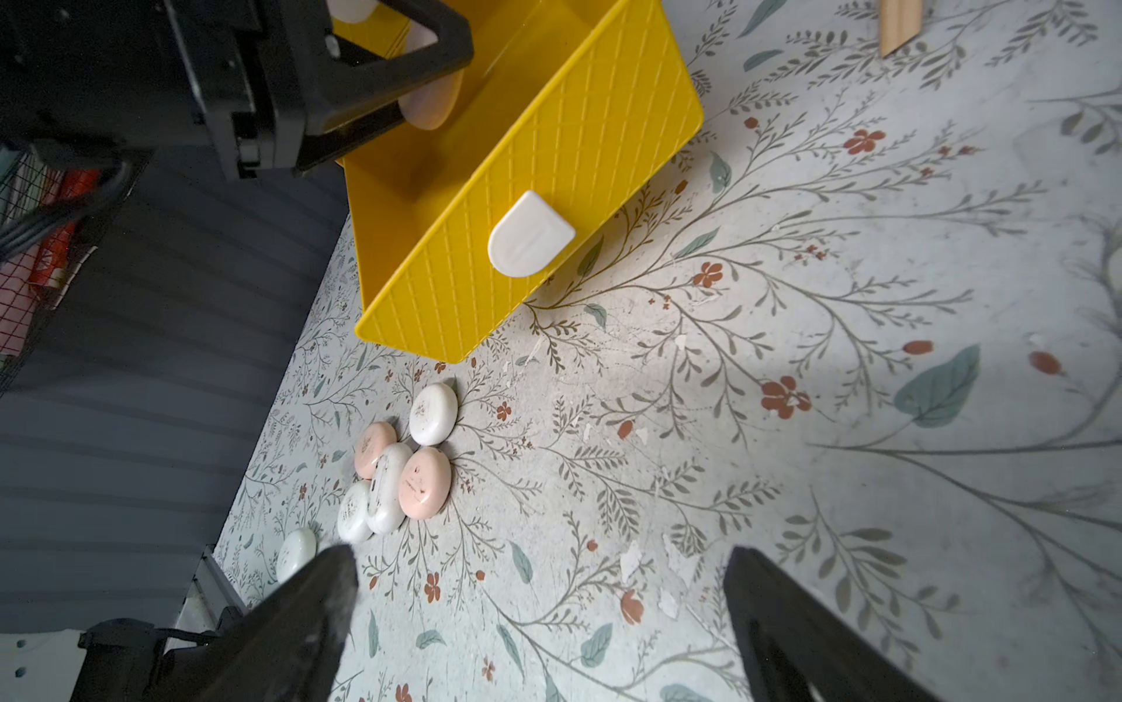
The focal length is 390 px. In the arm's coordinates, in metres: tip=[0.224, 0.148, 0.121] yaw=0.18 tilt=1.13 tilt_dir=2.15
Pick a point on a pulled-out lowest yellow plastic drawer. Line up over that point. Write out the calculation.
Pulled-out lowest yellow plastic drawer: pixel (578, 108)
Where the gripper would land: (714, 579)
Gap right in the image ≈ 0.020 m (as if seen from straight overhead; perspective puts the point's pixel left of the landing spot)
Gap up in the image ≈ 0.148 m
Image right, in the arm's axes = (cos(yaw), sin(yaw)) = (cos(0.18), sin(0.18)) = (0.984, 0.179)
Image up, in the arm's axes = (-sin(yaw), cos(yaw)) = (-0.179, 0.984)
Move = gap right × image right + gap up × image up = 0.020 × (0.984, 0.179) + 0.148 × (-0.179, 0.984) = (-0.007, 0.149) m
Target = tip + move = (0.224, 0.148) + (-0.007, 0.149) = (0.217, 0.297) m
Length of the move = √((-0.007)² + 0.149²) = 0.149 m
Already lined up (within 0.02 m)? 0.149 ≥ 0.02, so no
